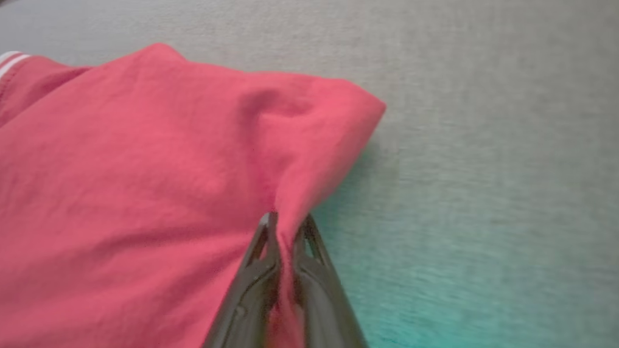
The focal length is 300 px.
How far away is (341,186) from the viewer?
12.6 centimetres

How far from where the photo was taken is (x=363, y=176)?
0.127 m

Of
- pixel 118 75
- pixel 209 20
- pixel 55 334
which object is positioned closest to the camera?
pixel 55 334

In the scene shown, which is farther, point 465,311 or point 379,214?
point 379,214

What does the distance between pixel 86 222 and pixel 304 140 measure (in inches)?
3.44

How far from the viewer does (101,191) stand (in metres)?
0.109

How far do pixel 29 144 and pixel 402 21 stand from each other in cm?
20.5

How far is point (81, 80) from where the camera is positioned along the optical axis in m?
0.140

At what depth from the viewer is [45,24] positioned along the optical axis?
280mm

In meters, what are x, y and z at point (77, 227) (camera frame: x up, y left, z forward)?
(-0.020, 0.088, 0.104)

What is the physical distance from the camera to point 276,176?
4.29 inches

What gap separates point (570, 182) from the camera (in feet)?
0.384

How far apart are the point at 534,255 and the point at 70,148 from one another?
0.182m

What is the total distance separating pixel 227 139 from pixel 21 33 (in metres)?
0.336

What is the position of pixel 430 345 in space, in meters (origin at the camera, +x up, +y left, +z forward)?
(-0.054, -0.038, 0.093)

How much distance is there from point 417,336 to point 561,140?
0.099 metres

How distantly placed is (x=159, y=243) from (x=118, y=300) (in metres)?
0.023

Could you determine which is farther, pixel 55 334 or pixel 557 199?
pixel 557 199

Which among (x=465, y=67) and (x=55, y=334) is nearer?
(x=55, y=334)

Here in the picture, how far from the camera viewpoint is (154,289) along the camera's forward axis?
0.301 ft

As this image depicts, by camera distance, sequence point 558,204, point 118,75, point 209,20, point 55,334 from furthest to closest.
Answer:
1. point 209,20
2. point 118,75
3. point 558,204
4. point 55,334

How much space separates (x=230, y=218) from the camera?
0.106 meters

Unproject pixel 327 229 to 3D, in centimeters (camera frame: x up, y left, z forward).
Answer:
(-2.2, -0.7, 11.6)
